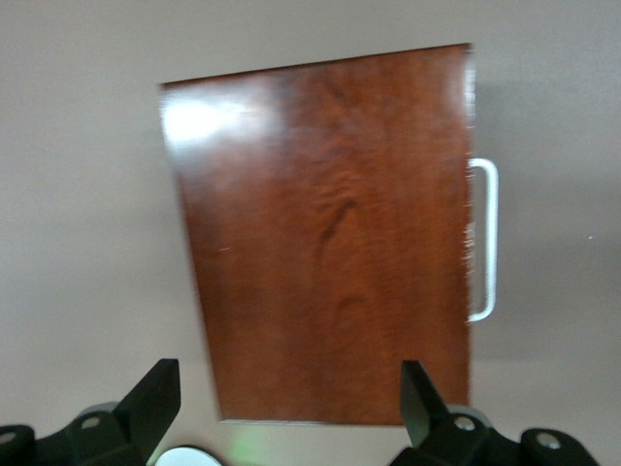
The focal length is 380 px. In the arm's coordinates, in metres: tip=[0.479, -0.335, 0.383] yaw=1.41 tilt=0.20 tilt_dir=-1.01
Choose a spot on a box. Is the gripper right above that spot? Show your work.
Box: at (331, 234)
Going straight down, the gripper lands at: (331, 262)
Offset right in the picture ≈ 0.000 m
Offset up in the picture ≈ 0.025 m
Picture right, in the arm's axes = (cos(yaw), sin(yaw)) = (cos(1.41), sin(1.41)) = (0.160, 0.987)
Picture up, in the arm's axes = (-sin(yaw), cos(yaw)) = (-0.987, 0.160)
Move = offset right × picture right + offset up × picture up = 0.000 × (0.160, 0.987) + 0.025 × (-0.987, 0.160) = (-0.025, 0.004) m
Target = tip + move = (0.479, -0.335) + (-0.025, 0.004) = (0.454, -0.331) m
Distance to move = √((-0.025)² + 0.004²) = 0.025 m
Lined up (within 0.02 m)? 0.025 ≥ 0.02, so no
